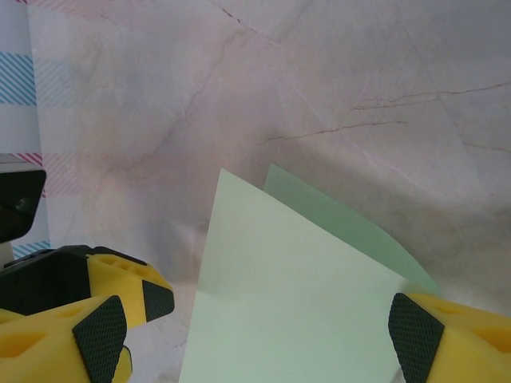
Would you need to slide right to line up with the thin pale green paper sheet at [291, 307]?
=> yes
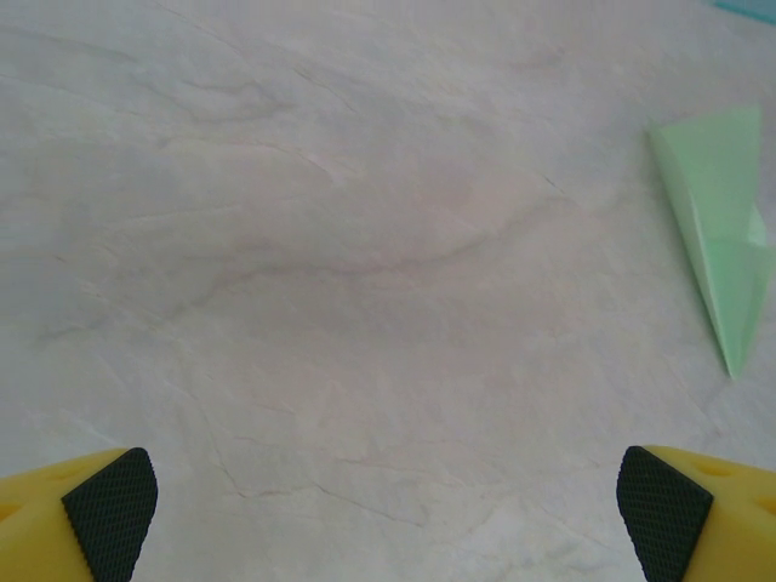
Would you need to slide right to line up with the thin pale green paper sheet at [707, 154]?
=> yes
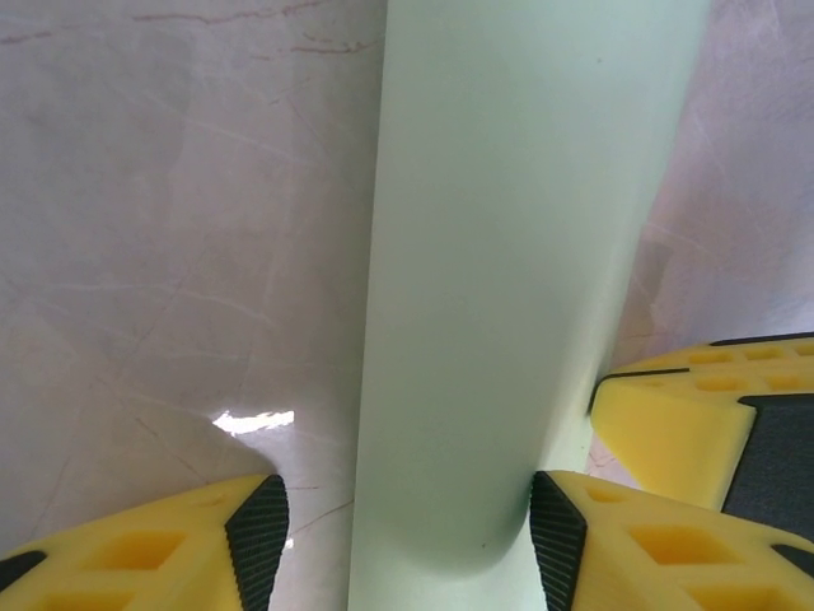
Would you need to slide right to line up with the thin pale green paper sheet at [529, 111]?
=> yes
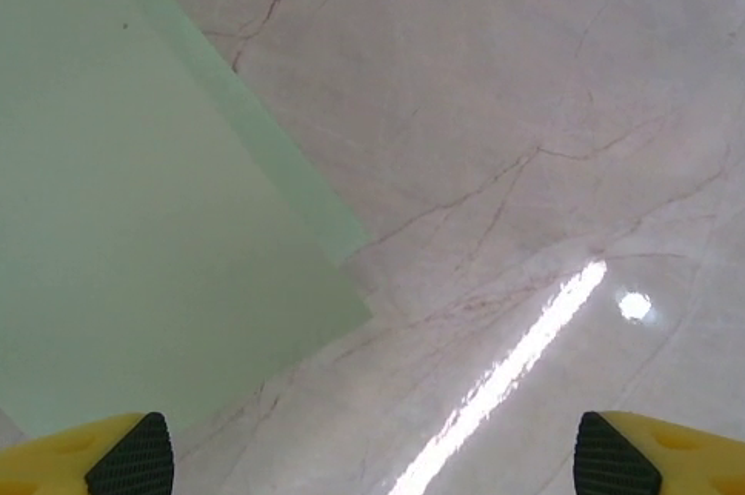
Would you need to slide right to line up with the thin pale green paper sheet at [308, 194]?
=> no
